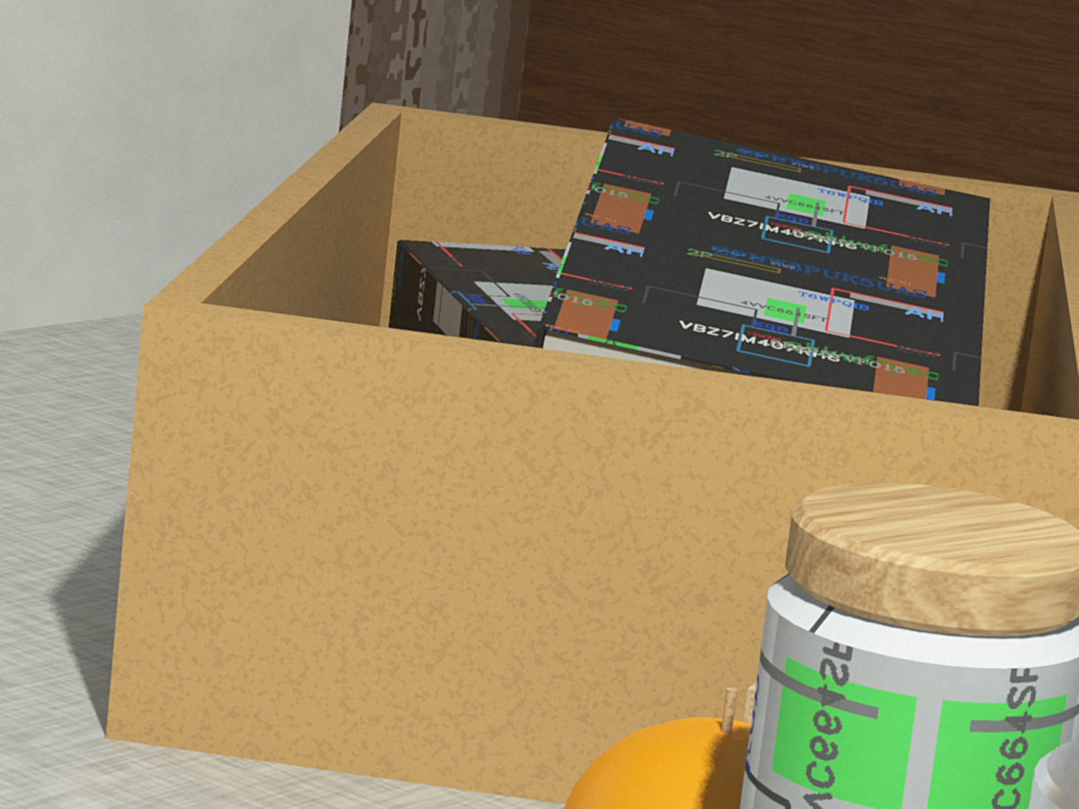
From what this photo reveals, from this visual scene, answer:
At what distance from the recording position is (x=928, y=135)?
4.495 metres

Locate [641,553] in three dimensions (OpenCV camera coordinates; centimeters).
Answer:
(2.7, 3.9, 94.5)

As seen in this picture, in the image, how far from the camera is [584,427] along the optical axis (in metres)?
0.939

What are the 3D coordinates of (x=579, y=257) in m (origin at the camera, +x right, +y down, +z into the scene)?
(0.012, -0.044, 1.078)

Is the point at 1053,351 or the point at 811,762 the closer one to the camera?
the point at 811,762

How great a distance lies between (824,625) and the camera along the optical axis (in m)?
0.720

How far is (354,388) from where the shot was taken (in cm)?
94.4

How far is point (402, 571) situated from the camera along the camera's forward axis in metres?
0.954

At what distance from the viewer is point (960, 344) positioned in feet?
3.507

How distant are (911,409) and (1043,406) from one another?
0.759 ft

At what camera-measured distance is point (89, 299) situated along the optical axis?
145.4 cm

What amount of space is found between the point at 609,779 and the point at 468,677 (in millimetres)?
146

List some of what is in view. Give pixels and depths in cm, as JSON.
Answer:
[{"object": "book", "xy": [772, 269], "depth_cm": 109.7}]

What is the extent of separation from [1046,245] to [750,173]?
15.4 cm

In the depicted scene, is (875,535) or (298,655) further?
(298,655)

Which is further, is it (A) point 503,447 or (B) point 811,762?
(A) point 503,447

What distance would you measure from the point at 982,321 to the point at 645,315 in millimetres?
111

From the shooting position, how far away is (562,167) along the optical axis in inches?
51.11
